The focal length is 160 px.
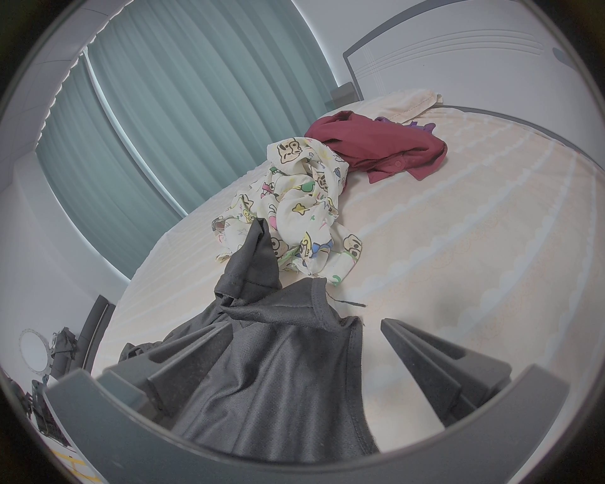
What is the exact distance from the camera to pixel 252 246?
0.159 meters

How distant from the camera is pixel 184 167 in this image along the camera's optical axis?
3.800ft

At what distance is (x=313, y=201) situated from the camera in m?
0.212

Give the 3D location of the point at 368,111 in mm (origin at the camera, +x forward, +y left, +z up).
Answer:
(459, -237, 464)

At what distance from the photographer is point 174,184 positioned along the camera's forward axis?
3.965 ft

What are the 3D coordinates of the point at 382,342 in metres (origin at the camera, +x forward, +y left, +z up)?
(0.112, -0.065, -0.081)

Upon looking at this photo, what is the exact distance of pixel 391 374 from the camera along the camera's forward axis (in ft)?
0.298

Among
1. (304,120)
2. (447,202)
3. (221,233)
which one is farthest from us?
(304,120)

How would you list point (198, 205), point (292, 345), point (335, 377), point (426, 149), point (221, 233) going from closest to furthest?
point (335, 377)
point (292, 345)
point (426, 149)
point (221, 233)
point (198, 205)

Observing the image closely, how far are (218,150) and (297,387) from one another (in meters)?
1.542

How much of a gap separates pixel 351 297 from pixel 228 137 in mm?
1479

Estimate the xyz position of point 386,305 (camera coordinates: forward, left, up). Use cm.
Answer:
(13.1, -7.6, -5.7)

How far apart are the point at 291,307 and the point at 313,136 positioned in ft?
0.964

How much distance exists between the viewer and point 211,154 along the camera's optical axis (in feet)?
3.818

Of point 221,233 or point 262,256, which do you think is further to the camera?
point 221,233

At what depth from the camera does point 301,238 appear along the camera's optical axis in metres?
0.181

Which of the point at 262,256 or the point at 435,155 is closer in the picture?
the point at 262,256

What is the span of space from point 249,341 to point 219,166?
4.876ft

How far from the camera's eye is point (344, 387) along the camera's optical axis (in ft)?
0.320

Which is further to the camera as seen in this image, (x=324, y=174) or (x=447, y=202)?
(x=324, y=174)

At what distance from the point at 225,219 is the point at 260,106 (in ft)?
4.149

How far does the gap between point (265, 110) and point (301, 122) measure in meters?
0.321

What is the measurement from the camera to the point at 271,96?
3.305ft
